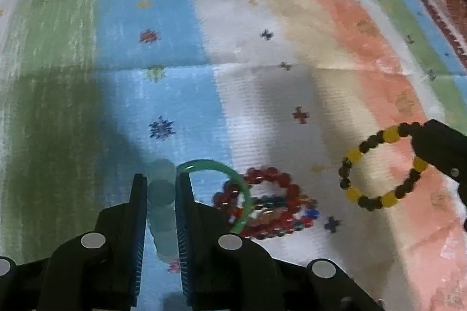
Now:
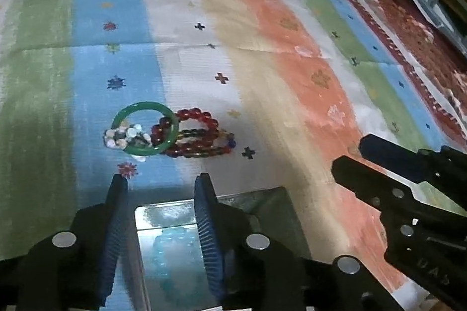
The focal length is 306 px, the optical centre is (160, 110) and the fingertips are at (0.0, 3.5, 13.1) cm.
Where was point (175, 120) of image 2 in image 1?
[244, 187]
